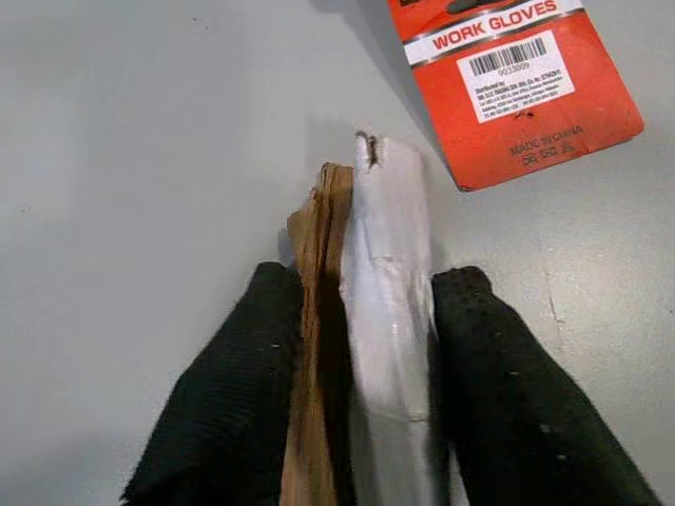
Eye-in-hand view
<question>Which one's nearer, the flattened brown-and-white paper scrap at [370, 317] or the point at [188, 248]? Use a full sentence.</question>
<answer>When the flattened brown-and-white paper scrap at [370, 317] and the point at [188, 248] are compared by distance to the camera, the closer is the flattened brown-and-white paper scrap at [370, 317].</answer>
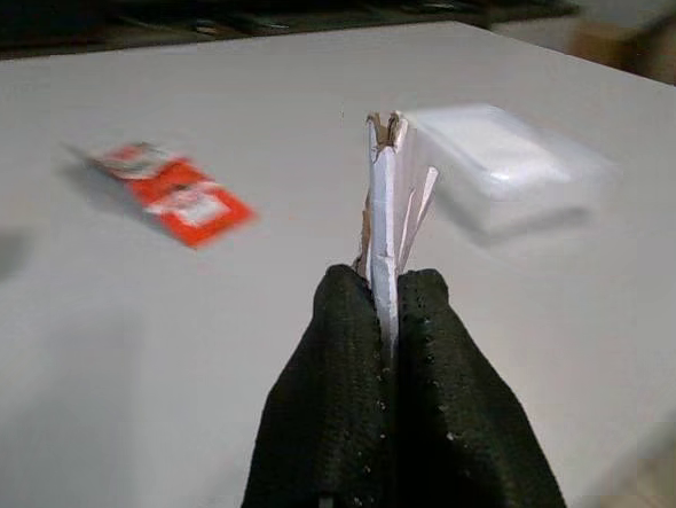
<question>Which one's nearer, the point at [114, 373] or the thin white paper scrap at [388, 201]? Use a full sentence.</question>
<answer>When the point at [114, 373] and the thin white paper scrap at [388, 201] are compared by distance to the camera, the closer is the thin white paper scrap at [388, 201].</answer>
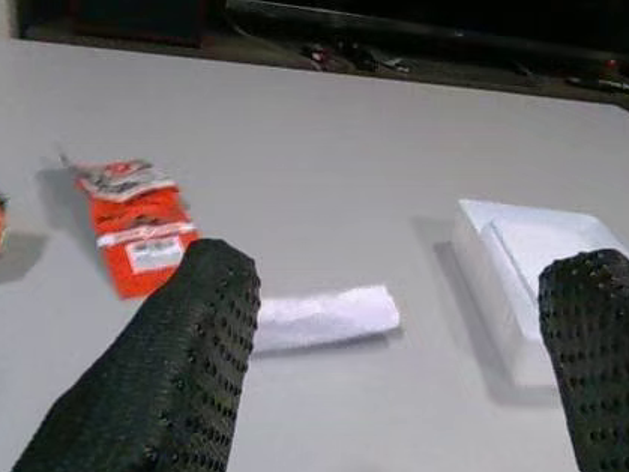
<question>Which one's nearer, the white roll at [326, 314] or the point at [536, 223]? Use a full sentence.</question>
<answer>When the white roll at [326, 314] and the point at [536, 223] are compared by distance to the camera, the closer is the white roll at [326, 314].</answer>
